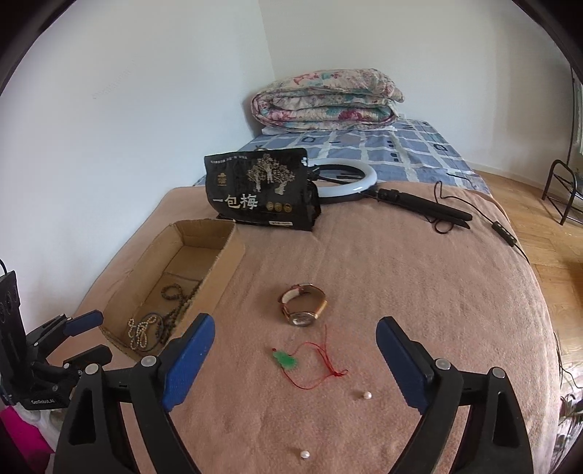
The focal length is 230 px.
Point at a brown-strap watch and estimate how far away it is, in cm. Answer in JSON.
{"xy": [304, 305], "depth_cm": 28.8}
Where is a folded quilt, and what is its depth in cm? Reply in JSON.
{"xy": [324, 98], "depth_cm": 88.2}
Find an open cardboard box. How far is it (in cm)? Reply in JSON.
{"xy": [226, 255], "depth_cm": 32.6}
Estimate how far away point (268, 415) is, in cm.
20.0
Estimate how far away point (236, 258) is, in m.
0.366
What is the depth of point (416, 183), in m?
0.479
